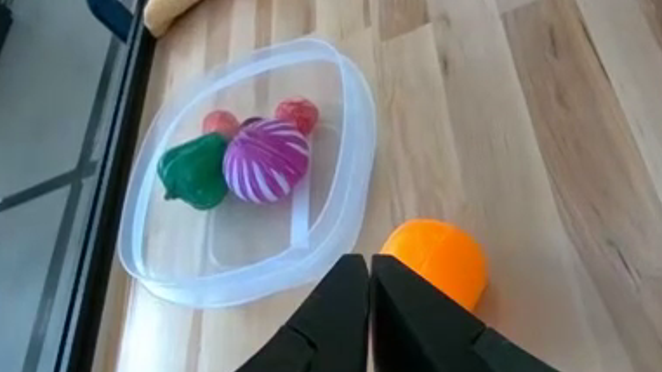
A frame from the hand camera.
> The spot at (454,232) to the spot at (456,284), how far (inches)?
Straight line: 1.0 in.
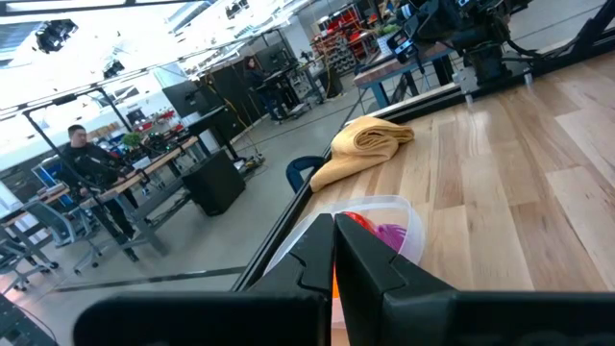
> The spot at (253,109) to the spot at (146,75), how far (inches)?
Straight line: 65.1 in.
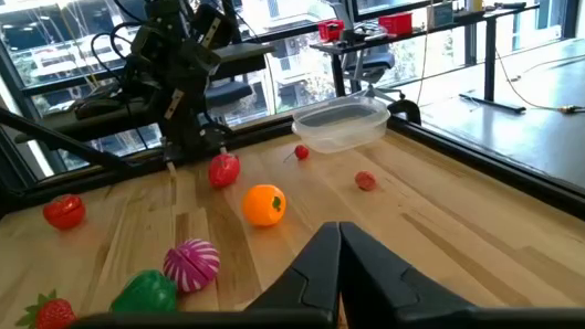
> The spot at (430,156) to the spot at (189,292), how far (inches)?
Straight line: 15.2 in.
